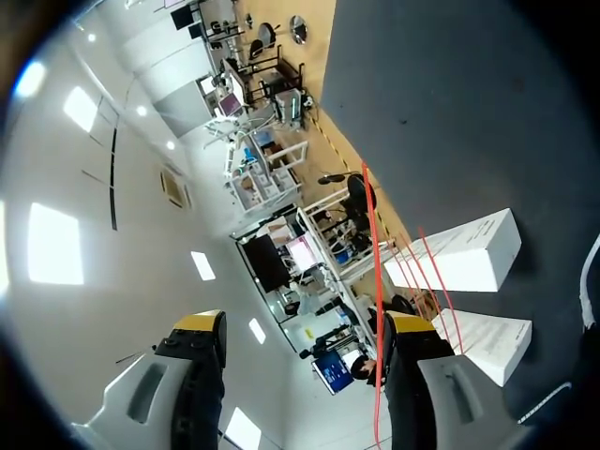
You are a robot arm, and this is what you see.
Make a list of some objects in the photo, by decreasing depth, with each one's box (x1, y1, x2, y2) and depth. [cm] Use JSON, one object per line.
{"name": "white metal frame", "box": [266, 141, 308, 169], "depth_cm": 361.8}
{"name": "computer monitor", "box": [287, 236, 318, 273], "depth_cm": 219.1}
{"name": "black television screen", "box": [243, 234, 291, 292], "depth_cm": 219.0}
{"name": "computer monitor", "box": [311, 351, 353, 395], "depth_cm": 201.7}
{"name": "white metal frame", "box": [296, 191, 392, 349], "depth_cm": 184.2}
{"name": "computer monitor", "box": [219, 93, 242, 116], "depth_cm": 181.7}
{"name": "black office chair", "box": [318, 172, 377, 233], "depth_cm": 134.0}

